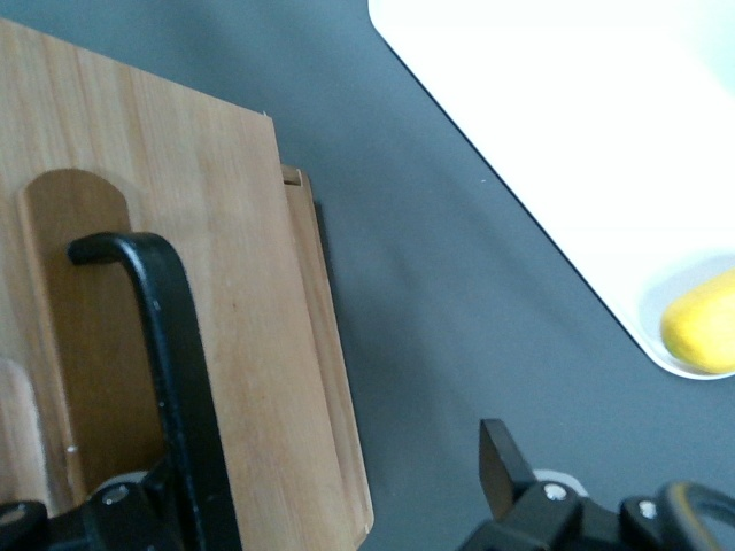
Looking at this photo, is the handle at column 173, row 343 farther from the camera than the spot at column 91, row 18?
No

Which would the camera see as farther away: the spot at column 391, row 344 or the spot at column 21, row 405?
The spot at column 391, row 344

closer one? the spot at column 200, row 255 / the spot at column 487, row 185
The spot at column 200, row 255

